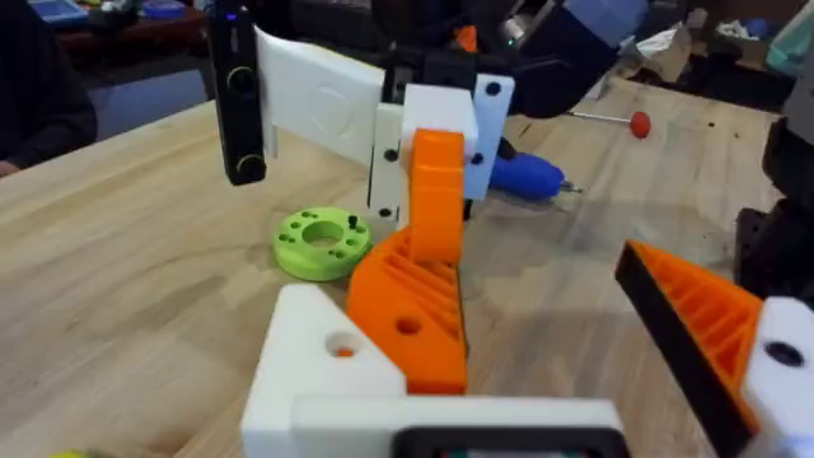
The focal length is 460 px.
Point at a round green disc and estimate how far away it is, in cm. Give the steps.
Position in the image: (321, 239)
Endpoints: (272, 244), (370, 244)
Size in pixels = 370 − 272 = 98 px
Real size ≈ 8.6 cm
Distance from the camera = focal length × real size / size in pixels = 460 × 8.6 / 98 = 40.4 cm
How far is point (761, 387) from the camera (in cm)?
9.8
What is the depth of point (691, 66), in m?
1.58
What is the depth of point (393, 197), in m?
0.27
